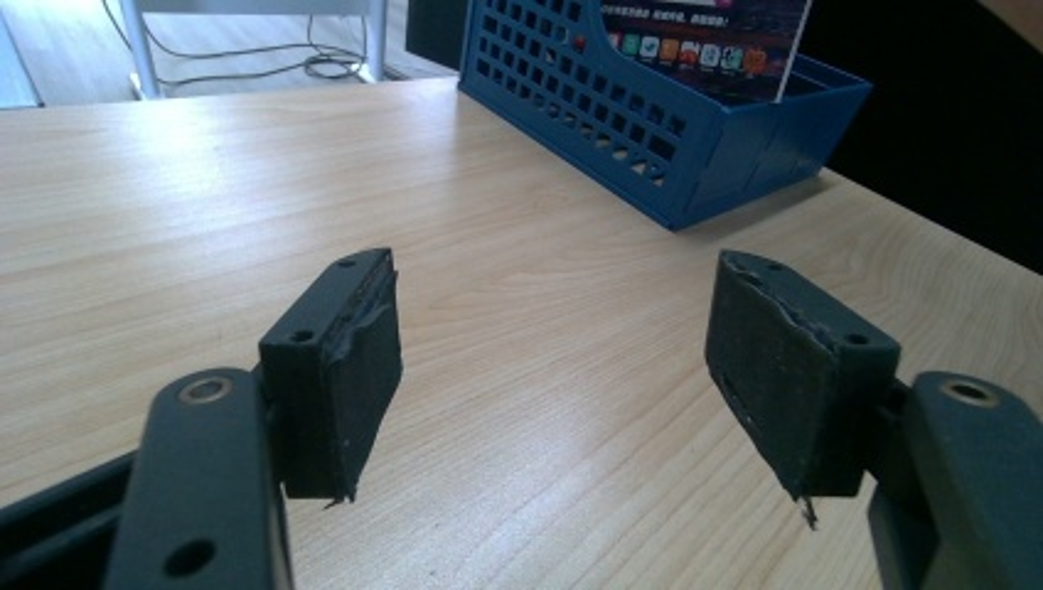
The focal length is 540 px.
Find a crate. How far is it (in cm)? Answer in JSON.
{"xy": [690, 153], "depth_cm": 34.5}
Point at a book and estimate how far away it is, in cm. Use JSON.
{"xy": [719, 43], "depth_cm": 36.2}
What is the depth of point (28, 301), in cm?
21.8
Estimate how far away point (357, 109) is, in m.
0.417
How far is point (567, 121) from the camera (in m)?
0.418
